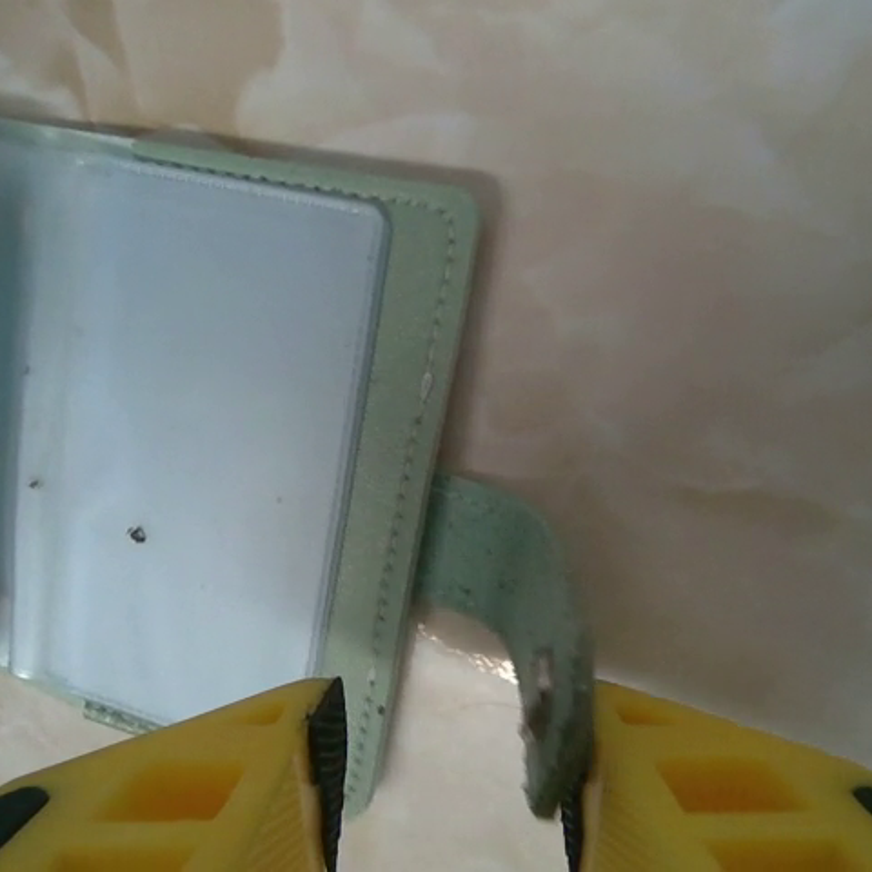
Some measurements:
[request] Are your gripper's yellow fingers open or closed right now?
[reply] The yellow fingers are open, with a wide gap between them.
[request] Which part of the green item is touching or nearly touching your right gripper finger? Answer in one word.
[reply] Strap
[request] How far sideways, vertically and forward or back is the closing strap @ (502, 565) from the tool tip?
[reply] Right 8 millimeters / up 7 millimeters / forward 23 millimeters
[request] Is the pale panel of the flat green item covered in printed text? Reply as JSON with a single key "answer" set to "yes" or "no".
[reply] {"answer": "no"}
